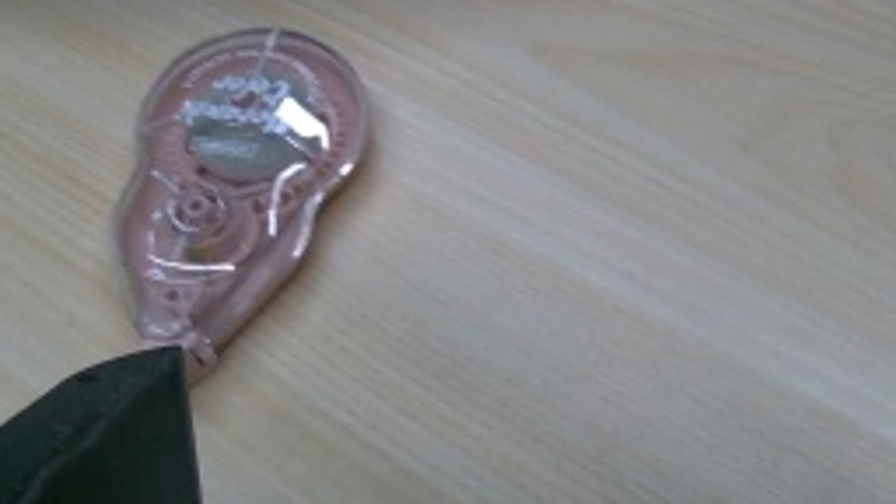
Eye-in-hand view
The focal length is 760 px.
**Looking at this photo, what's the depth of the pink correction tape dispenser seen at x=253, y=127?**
Relative to the camera, the pink correction tape dispenser seen at x=253, y=127 sits at a depth of 16.6 cm.

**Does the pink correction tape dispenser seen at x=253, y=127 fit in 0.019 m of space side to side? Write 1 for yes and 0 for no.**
0

